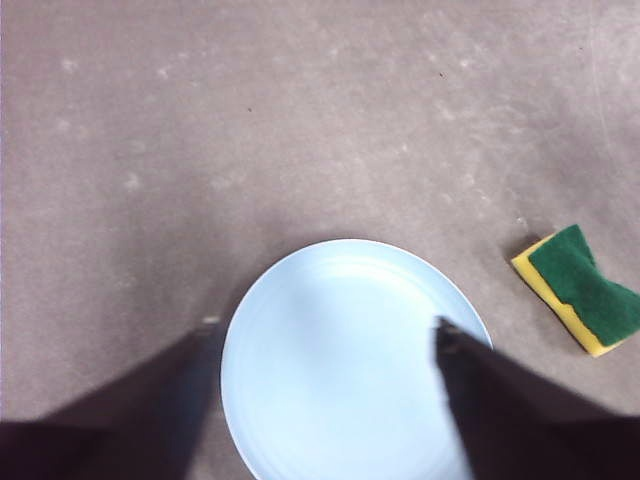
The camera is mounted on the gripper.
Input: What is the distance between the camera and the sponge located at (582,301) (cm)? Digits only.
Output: 38
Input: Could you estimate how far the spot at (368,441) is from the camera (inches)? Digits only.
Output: 12
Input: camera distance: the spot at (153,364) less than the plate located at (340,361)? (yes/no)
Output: yes
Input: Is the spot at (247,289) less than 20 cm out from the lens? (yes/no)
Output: no
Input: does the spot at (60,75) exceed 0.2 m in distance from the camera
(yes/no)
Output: yes
